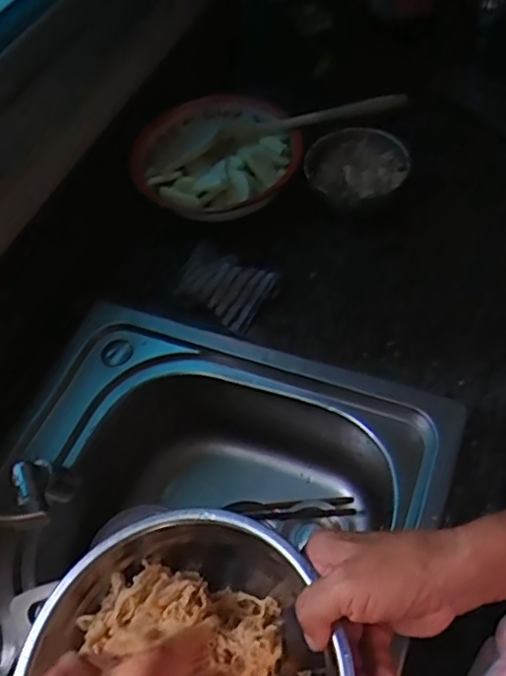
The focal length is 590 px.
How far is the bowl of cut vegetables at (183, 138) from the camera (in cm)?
73.4
